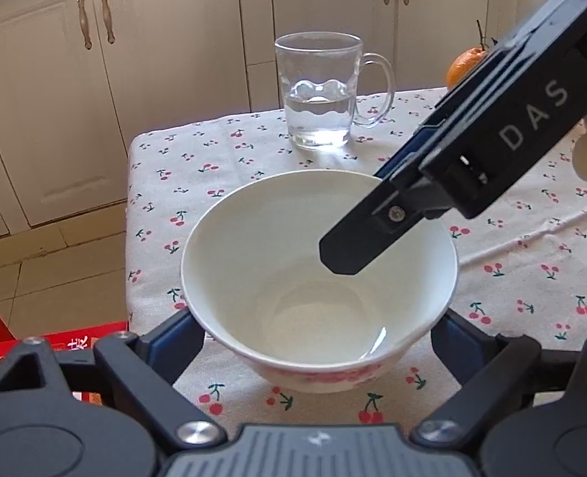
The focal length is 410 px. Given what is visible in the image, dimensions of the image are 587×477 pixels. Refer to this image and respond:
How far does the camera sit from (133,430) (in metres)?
0.058

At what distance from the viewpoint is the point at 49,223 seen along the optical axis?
109.2cm

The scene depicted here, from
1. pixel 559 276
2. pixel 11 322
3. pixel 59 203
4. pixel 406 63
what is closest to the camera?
pixel 559 276

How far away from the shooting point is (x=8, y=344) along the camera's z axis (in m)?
0.237

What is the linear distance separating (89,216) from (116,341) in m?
1.174

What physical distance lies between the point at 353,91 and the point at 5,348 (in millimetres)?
356

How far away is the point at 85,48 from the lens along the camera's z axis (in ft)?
2.796

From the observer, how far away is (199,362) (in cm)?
20.4

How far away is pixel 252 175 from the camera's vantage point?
13.45 inches

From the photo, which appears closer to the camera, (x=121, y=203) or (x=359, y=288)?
(x=359, y=288)

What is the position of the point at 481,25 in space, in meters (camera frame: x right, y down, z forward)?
(0.632, -0.720, 1.156)

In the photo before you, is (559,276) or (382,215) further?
(559,276)

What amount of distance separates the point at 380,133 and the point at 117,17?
810 millimetres

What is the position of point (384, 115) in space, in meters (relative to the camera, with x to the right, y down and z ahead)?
(0.096, -0.131, 0.419)

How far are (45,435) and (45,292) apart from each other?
3.894 feet

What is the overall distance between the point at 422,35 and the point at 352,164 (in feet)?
3.347

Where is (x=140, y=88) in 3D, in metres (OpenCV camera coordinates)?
(-0.403, -0.384, 0.968)

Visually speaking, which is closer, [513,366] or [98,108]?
[513,366]

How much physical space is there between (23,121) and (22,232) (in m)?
0.357

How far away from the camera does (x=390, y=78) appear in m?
0.347

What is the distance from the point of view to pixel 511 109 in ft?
0.232

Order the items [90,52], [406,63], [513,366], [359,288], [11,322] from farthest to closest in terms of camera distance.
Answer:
1. [406,63]
2. [11,322]
3. [90,52]
4. [359,288]
5. [513,366]

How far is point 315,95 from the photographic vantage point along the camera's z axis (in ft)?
1.105
